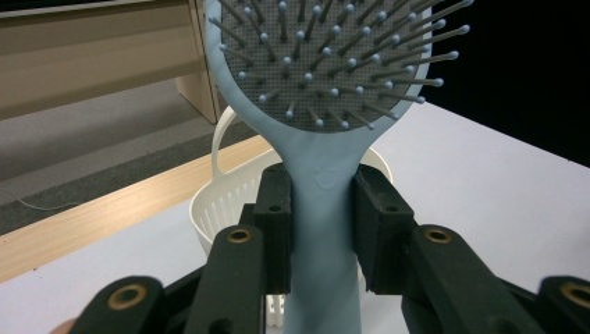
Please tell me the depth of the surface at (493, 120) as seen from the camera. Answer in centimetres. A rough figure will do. Its depth is about 81 cm.
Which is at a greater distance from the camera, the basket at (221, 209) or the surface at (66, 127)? That would be the surface at (66, 127).
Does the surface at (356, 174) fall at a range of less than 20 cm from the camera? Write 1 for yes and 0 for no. 1
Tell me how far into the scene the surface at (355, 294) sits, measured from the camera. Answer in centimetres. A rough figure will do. Close to 10 cm.
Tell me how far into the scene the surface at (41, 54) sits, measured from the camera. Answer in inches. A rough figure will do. The depth is 46 in.
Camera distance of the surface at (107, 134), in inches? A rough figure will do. Roughly 68 in from the viewpoint.
